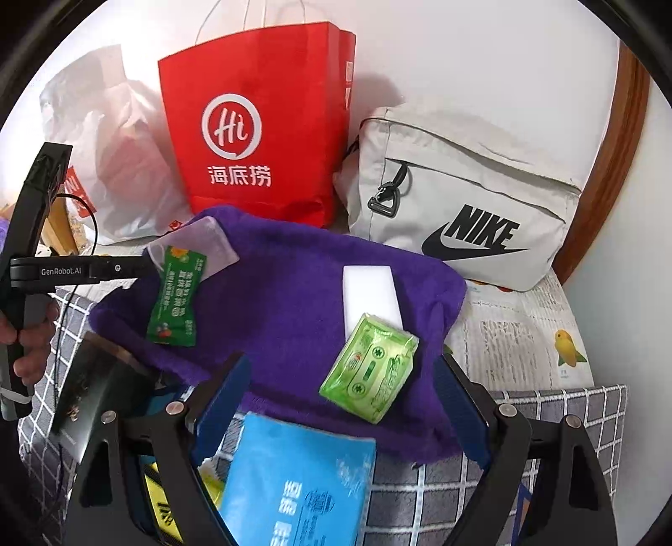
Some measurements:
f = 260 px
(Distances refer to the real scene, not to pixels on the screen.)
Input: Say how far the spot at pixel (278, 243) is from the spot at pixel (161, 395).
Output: 0.225 m
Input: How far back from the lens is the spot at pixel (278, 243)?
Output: 0.317 m
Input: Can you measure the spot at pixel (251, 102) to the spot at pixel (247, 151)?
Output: 0.062 m
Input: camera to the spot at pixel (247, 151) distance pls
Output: 0.259 m
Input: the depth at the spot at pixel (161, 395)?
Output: 0.191 m
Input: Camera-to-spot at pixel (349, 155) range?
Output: 0.326 m
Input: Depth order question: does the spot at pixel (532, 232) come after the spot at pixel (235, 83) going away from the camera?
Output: yes
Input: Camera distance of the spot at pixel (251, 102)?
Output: 0.213 m
